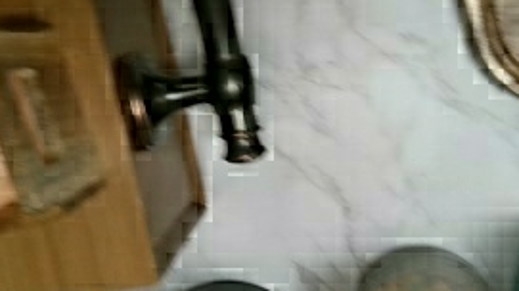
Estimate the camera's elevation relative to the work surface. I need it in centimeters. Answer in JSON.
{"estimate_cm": 39.0}
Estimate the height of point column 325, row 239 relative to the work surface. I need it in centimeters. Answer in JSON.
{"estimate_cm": 0.0}
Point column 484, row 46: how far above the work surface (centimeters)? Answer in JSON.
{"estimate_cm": 1.7}
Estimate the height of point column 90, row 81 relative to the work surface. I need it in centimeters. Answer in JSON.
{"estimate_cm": 12.6}
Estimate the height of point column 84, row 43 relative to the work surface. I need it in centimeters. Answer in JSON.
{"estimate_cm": 12.6}
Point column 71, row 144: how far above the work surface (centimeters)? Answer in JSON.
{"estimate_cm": 14.6}
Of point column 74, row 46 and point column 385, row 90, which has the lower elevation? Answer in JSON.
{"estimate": "point column 385, row 90"}
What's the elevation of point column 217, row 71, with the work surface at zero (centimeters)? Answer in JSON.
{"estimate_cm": 8.5}
